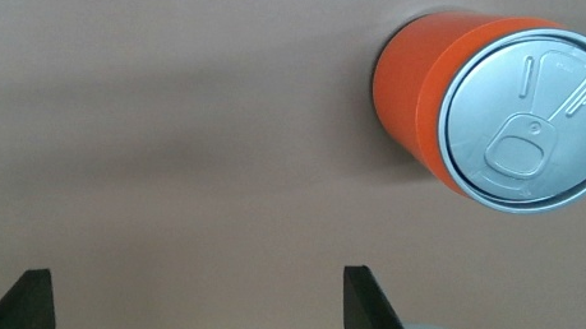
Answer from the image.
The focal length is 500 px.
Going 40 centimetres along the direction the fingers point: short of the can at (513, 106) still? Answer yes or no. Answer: No
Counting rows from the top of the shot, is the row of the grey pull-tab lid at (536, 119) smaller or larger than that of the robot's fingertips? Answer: Smaller
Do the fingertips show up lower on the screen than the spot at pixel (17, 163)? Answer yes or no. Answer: Yes
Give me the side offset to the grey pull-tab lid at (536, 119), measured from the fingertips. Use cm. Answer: Right 27.8 centimetres
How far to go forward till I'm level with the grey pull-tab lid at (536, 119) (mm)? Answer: ~261 millimetres
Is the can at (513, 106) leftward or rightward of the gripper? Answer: Right
